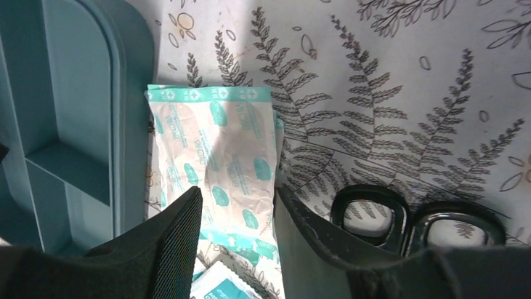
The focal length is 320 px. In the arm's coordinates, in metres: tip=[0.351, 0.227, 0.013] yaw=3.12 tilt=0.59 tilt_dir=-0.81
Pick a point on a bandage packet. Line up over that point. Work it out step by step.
Bandage packet: pixel (216, 122)
Spot straight below the gripper: (241, 188)
Error right in the picture ≈ -0.012 m
Error up in the picture ≈ 0.033 m
Picture right, in the arm's axes = (cos(yaw), sin(yaw)) = (cos(3.12), sin(3.12)) = (-1.000, 0.022)
Picture up, in the arm's axes = (-sin(yaw), cos(yaw)) = (-0.022, -1.000)
Move = error right × picture right + error up × picture up = -0.012 × (-1.000, 0.022) + 0.033 × (-0.022, -1.000) = (0.011, -0.033) m
Target = tip + move = (0.351, 0.227) + (0.011, -0.033) = (0.362, 0.194) m
Distance to move = √(0.011² + (-0.033)²) = 0.035 m
Already lined up (within 0.02 m)? 0.035 ≥ 0.02, so no
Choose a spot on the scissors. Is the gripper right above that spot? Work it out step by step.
Scissors: pixel (404, 238)
Spot straight below the gripper: (241, 188)
Error right in the picture ≈ 0.074 m
Error up in the picture ≈ -0.007 m
Picture right, in the arm's axes = (cos(yaw), sin(yaw)) = (cos(3.12), sin(3.12)) = (-1.000, 0.022)
Picture up, in the arm's axes = (-sin(yaw), cos(yaw)) = (-0.022, -1.000)
Move = error right × picture right + error up × picture up = 0.074 × (-1.000, 0.022) + (-0.007) × (-0.022, -1.000) = (-0.074, 0.009) m
Target = tip + move = (0.351, 0.227) + (-0.074, 0.009) = (0.277, 0.236) m
Distance to move = √((-0.074)² + 0.009²) = 0.075 m
Lined up (within 0.02 m)? 0.075 ≥ 0.02, so no
